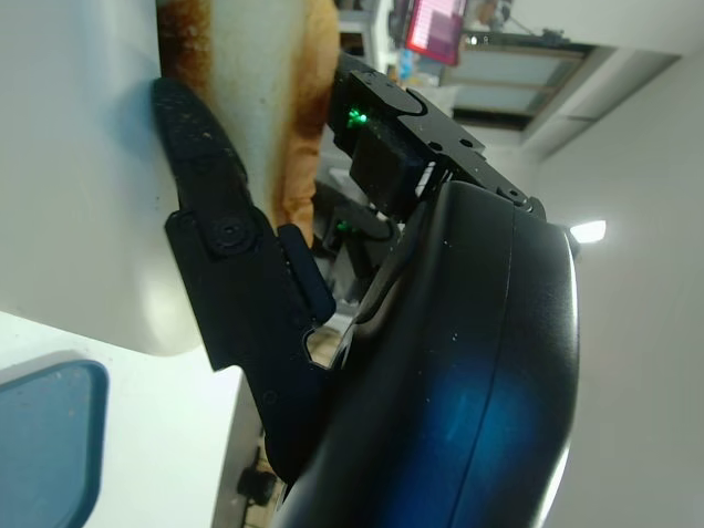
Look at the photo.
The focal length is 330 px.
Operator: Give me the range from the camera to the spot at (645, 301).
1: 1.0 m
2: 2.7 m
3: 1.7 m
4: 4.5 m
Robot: 2
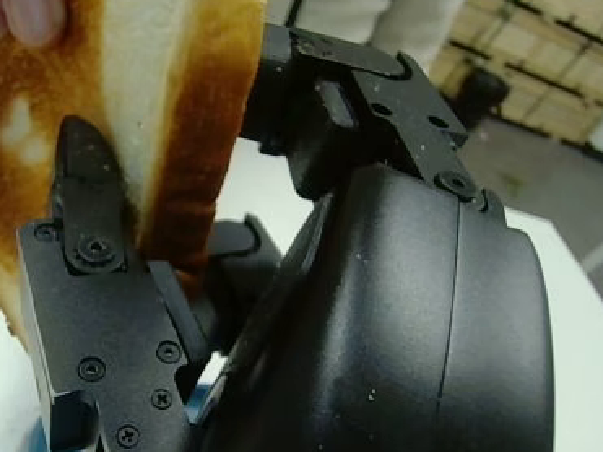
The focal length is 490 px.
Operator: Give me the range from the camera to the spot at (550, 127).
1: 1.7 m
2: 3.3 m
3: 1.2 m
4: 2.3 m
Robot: 2
